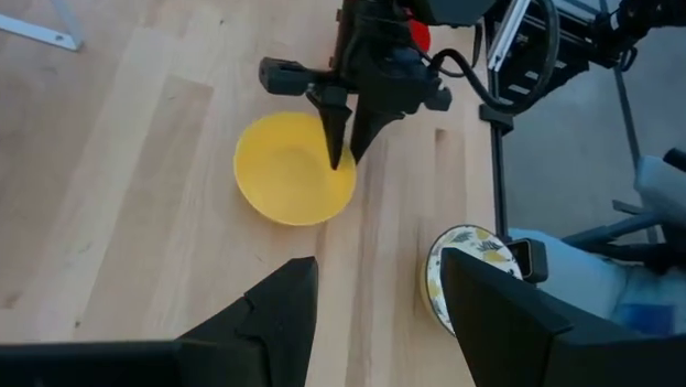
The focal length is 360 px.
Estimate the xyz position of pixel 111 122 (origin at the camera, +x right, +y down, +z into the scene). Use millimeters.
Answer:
(-225, -69, 345)

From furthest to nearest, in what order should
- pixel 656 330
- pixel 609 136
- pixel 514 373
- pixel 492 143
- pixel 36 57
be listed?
1. pixel 609 136
2. pixel 656 330
3. pixel 492 143
4. pixel 36 57
5. pixel 514 373

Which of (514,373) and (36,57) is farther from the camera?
(36,57)

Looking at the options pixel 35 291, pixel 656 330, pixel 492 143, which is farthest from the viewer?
pixel 656 330

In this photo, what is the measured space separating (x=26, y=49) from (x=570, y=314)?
47.3 cm

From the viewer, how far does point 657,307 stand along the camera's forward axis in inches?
25.58

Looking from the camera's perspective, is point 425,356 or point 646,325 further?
point 646,325

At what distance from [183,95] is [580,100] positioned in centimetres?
214.3

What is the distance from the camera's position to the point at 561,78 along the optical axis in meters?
0.693

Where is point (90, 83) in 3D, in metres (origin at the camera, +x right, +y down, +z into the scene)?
(-0.250, -0.109, 0.352)

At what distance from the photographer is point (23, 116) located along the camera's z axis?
1.057ft

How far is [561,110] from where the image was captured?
1.819 m

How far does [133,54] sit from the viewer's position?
376 millimetres

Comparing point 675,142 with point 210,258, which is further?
point 675,142

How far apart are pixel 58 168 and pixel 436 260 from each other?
14.54 inches

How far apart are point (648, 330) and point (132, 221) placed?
857 mm

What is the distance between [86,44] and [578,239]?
0.915 metres

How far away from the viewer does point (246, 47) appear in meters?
0.425

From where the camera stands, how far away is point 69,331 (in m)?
0.280

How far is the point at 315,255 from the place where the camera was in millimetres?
367

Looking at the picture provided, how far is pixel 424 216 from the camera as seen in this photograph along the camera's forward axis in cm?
42.6

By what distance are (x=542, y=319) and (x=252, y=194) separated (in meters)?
0.309

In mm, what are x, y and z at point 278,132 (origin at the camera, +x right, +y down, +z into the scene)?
(-67, -62, 369)
